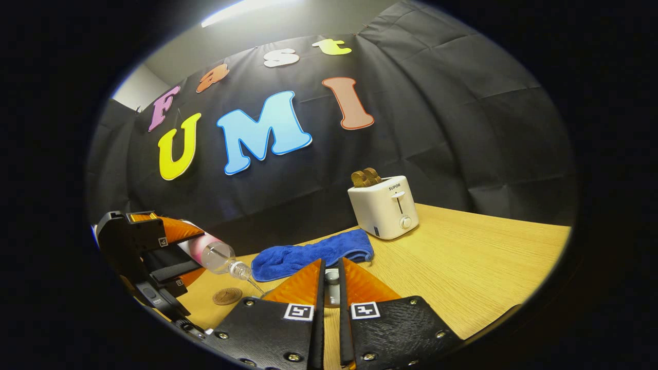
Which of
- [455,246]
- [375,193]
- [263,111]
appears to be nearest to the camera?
[455,246]

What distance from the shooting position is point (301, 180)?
0.587m

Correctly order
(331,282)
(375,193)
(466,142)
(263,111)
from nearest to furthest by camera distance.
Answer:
(331,282) → (375,193) → (466,142) → (263,111)

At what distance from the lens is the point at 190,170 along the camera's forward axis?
534 millimetres

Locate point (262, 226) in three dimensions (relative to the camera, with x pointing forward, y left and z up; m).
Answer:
(0.568, 0.246, -0.157)

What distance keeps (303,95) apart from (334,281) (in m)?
0.770

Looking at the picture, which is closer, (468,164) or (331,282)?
(331,282)

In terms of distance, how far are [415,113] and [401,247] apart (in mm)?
626

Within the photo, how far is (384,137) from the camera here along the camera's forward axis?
2.154ft

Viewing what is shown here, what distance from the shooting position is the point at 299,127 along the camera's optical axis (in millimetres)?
597

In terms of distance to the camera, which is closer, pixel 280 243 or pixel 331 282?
pixel 331 282

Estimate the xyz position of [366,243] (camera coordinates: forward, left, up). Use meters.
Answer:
(0.368, -0.091, -0.145)

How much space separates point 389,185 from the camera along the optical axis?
36.5 cm

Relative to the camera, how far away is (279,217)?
22.64 inches

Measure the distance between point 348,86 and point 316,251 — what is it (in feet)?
2.680

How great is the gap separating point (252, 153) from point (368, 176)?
43.4cm

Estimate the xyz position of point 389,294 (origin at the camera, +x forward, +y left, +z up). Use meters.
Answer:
(0.076, -0.037, -0.072)

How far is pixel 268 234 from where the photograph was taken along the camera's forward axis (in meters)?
0.572

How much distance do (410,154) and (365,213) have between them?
0.397 m

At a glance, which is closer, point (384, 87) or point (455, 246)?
point (455, 246)

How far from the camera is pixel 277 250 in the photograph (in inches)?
16.72

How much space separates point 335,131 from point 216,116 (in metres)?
0.570

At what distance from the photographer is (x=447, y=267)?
0.181m
